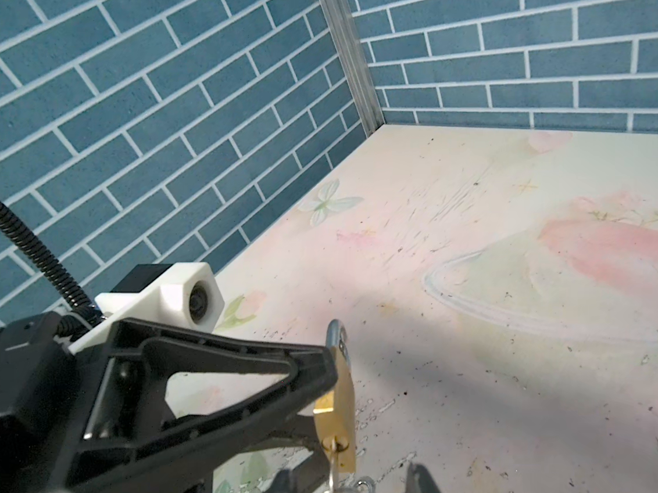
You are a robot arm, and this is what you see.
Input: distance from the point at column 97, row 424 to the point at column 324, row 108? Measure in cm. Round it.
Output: About 69 cm.
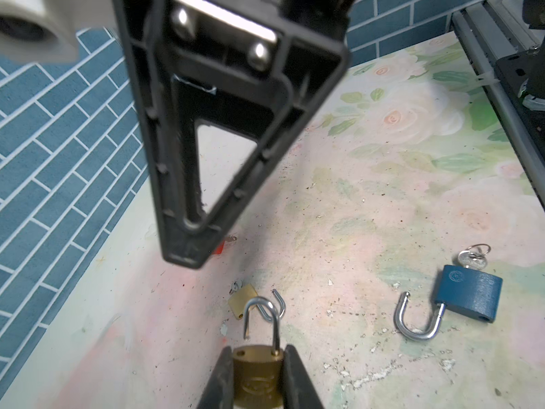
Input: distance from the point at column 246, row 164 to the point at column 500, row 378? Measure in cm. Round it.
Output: About 23 cm.
